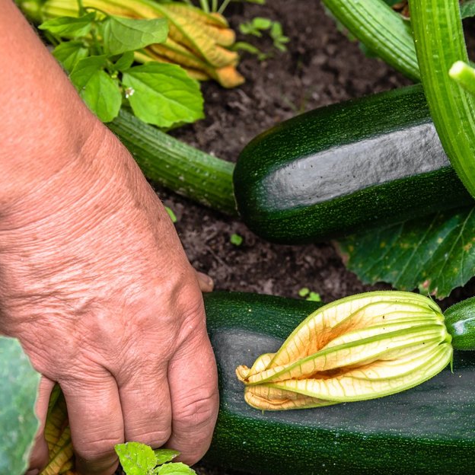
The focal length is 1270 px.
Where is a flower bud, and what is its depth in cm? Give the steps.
Location: (352, 354)
Edges: (246, 387), (443, 323)
Span in the image = sqrt((443 - 246)**2 + (387 - 323)**2) = 207 px
Real span ~ 8.0 cm
Depth = focal length * real span / span in the image = 1270 * 8.0 / 207 = 49.1 cm
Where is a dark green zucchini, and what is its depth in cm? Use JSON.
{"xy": [389, 159], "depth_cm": 55.9}
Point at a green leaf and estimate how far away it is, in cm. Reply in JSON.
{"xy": [431, 250], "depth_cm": 60.0}
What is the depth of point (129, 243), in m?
0.47
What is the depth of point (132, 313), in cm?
46.8
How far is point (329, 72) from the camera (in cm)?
68.4
